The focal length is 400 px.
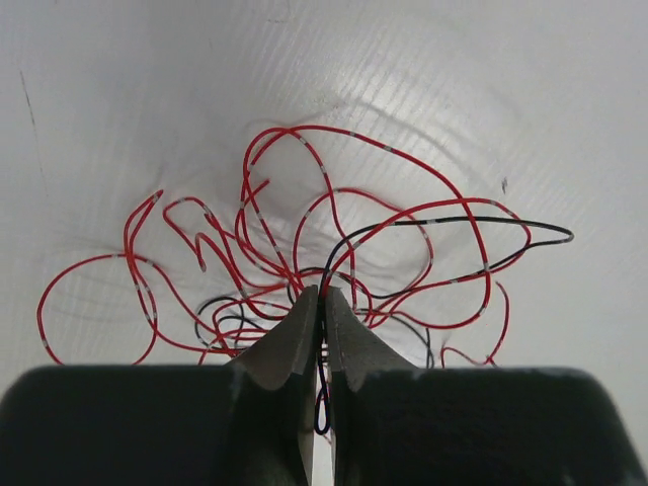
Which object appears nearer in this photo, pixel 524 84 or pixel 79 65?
pixel 79 65

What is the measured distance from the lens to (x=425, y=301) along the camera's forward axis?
201 mm

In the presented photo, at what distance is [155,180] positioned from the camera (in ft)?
0.49

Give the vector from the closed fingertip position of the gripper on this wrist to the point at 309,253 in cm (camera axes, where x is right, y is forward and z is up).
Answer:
(-0.6, 2.7, 1.5)

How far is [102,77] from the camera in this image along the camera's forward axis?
129 mm

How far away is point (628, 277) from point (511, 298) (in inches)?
2.55

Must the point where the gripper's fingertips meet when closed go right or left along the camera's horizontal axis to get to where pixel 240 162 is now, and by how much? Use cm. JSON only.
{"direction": "left", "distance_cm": 3.1}

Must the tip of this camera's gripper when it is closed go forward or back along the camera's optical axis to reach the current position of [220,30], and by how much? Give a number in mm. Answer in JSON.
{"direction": "back", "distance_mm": 23}

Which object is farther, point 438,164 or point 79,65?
point 438,164

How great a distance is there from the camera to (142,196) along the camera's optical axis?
0.503 ft

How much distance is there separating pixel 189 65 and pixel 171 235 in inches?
2.64

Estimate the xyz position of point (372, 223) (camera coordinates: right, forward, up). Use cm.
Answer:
(2.0, 17.2, 1.1)

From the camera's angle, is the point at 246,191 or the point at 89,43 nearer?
the point at 89,43

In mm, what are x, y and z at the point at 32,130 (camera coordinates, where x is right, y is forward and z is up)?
(-101, 135, 41)

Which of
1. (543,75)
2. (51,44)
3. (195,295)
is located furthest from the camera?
(195,295)

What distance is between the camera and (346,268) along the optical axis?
0.604 ft

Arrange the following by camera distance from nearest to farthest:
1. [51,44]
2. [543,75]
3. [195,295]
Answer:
[51,44] → [543,75] → [195,295]

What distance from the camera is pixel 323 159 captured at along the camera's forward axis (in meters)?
0.15

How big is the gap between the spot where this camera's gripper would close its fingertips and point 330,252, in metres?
0.03

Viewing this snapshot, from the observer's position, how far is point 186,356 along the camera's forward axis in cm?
20.1

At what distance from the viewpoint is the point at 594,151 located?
0.543 feet

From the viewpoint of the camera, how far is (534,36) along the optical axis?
138 mm

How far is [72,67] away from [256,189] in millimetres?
72

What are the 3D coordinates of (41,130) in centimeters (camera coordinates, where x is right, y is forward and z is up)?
(-9.9, 13.6, 4.1)

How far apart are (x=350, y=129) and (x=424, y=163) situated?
1.35 inches

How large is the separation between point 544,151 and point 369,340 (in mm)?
124

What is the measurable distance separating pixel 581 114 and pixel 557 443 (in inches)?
6.55
